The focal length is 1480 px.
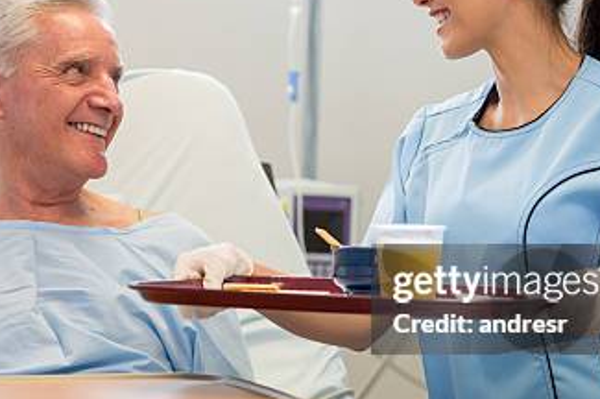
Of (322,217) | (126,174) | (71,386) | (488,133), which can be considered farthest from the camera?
(322,217)

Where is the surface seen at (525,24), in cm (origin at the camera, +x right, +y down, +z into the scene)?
(30, -24, 200)

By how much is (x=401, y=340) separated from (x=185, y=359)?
0.33 metres

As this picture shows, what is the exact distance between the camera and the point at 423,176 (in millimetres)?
2123

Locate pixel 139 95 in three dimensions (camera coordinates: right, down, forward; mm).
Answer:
(-287, -186, 2630)

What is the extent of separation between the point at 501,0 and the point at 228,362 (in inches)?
24.7

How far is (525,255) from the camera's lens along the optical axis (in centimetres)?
191

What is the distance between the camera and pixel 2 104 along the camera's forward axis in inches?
88.0

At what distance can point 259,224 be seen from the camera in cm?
250

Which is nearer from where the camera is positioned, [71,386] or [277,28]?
[71,386]

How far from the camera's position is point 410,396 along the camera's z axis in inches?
138

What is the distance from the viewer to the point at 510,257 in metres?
1.93

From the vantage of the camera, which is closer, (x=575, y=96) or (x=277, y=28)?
(x=575, y=96)

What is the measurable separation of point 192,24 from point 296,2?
0.30m

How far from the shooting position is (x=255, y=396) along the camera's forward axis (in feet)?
5.16

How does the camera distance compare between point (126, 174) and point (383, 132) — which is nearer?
point (126, 174)

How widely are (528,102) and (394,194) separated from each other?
25 centimetres

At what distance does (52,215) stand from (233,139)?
0.48 m

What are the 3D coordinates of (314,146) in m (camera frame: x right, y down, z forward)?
(0.03, -0.11, 3.21)

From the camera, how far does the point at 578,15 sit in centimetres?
213

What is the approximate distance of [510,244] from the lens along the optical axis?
1931mm

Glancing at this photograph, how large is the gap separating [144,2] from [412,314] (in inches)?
81.0

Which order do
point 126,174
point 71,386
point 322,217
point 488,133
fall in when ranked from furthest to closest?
point 322,217 → point 126,174 → point 488,133 → point 71,386
